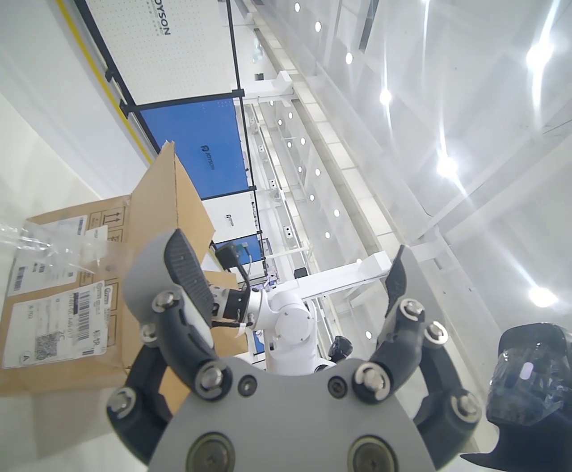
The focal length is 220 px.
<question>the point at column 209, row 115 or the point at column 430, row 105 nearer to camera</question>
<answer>The point at column 209, row 115.</answer>
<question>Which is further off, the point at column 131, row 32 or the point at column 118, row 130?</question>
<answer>The point at column 118, row 130.</answer>
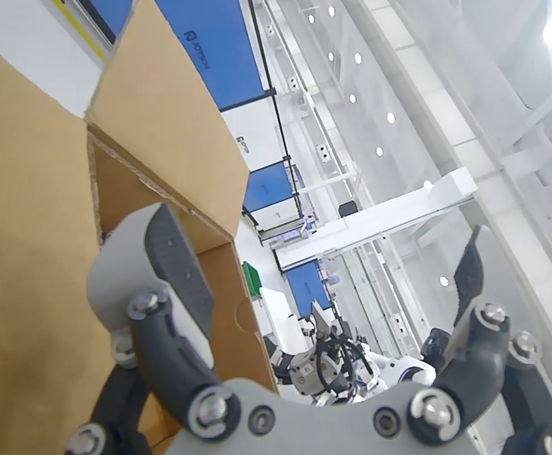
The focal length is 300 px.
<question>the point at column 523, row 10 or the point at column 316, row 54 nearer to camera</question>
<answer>The point at column 523, row 10.</answer>
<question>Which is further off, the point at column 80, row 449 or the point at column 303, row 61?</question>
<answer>The point at column 303, row 61.</answer>
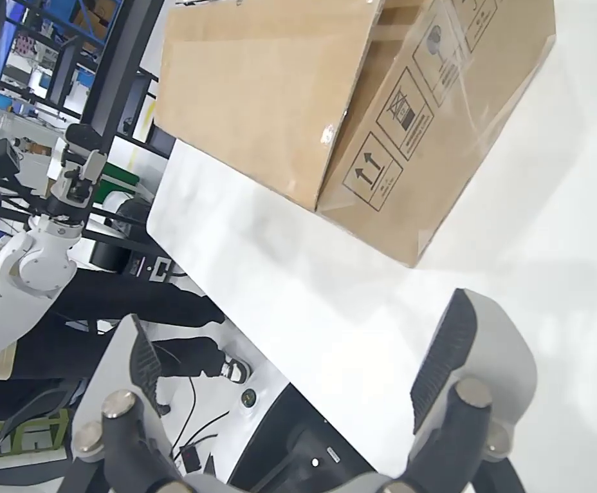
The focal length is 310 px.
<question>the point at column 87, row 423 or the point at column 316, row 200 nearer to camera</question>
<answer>The point at column 87, row 423.</answer>
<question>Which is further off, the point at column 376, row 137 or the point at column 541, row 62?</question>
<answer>The point at column 541, row 62.</answer>
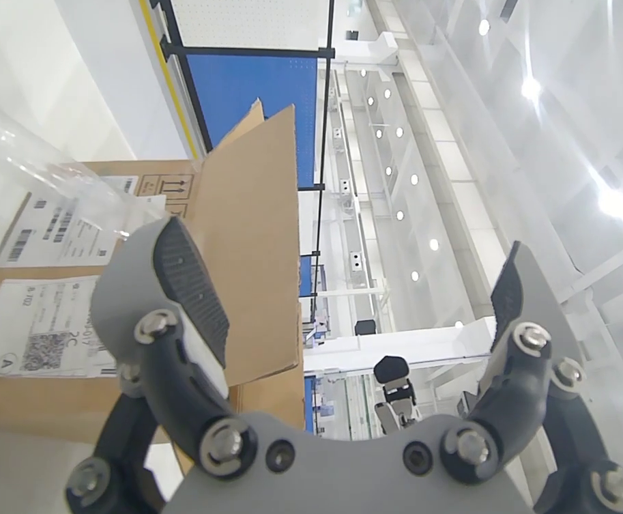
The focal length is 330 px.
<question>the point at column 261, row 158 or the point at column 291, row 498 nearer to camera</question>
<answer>The point at column 291, row 498.</answer>
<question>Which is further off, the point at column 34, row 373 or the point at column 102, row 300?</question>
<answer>The point at column 34, row 373.</answer>
